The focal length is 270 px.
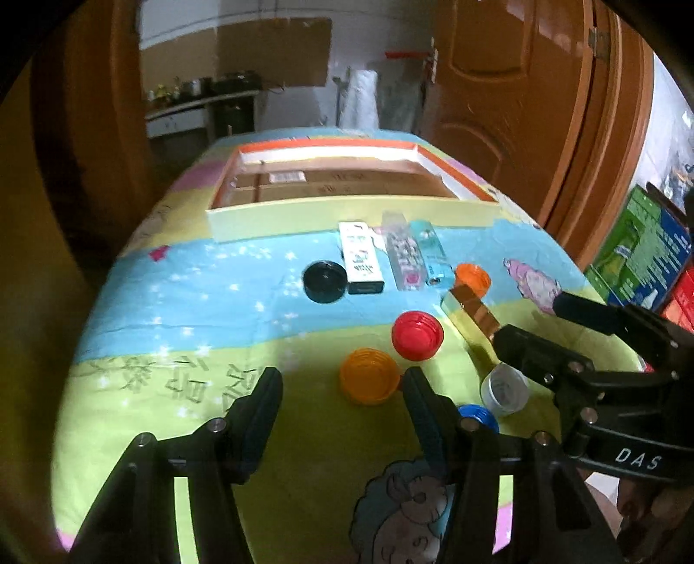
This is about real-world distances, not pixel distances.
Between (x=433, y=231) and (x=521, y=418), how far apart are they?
0.171m

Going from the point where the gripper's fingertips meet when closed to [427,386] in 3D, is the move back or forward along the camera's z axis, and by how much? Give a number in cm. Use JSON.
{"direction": "back", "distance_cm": 3.1}

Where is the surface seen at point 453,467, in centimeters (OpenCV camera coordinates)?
(3.1, 4.7, 6.1)

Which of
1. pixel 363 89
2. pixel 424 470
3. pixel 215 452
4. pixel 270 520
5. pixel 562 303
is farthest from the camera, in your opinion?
pixel 363 89

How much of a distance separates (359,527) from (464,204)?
0.274 meters

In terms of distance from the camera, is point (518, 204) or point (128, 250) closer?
point (128, 250)

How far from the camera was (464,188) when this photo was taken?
0.301 metres

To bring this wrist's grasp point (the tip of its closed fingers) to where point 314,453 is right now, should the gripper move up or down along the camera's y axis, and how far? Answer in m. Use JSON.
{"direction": "down", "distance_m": 0.036}

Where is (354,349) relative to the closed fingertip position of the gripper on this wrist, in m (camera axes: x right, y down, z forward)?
(0.006, -0.008, 0.022)

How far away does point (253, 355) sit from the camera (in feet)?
0.472

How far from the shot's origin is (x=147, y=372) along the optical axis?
0.125 m

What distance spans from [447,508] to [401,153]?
0.467 metres

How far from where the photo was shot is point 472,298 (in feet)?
0.530

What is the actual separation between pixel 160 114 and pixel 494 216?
188.6cm

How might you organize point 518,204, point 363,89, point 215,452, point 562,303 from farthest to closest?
point 363,89 > point 518,204 > point 562,303 > point 215,452

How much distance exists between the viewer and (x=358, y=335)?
0.160m

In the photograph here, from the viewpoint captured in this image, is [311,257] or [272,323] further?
[311,257]

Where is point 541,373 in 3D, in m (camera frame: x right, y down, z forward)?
(0.083, 0.030, 0.087)

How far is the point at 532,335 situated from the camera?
9.9 centimetres

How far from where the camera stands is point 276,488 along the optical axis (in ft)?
0.317

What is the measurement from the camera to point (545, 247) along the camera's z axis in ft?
0.865

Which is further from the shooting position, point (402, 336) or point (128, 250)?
point (128, 250)

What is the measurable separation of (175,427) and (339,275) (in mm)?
138

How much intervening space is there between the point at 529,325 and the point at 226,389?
8.49 inches

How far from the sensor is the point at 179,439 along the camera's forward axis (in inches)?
2.70

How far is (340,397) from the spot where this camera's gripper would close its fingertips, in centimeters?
1.4

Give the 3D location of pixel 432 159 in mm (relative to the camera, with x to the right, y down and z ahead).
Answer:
(138, -226, 357)
